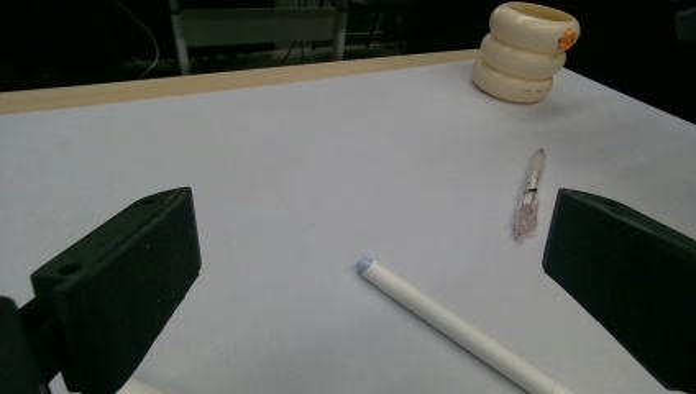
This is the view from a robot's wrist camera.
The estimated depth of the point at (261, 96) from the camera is 0.391 m.
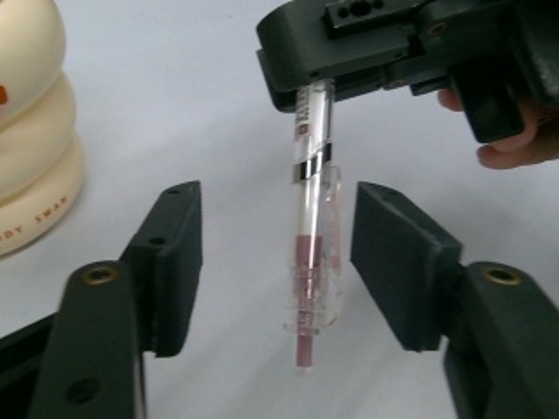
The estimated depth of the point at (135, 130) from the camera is 0.233 m.
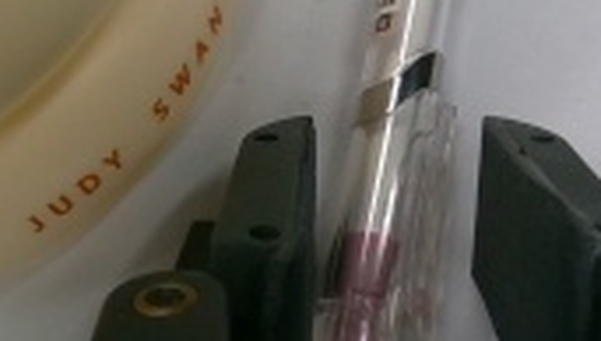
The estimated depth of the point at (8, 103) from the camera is 0.073 m.
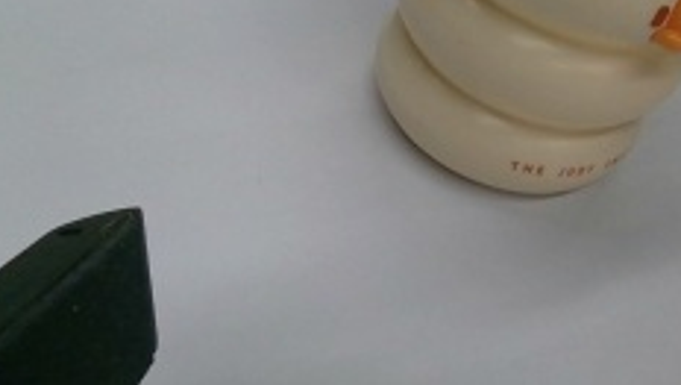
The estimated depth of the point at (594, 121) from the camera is 0.191 m.
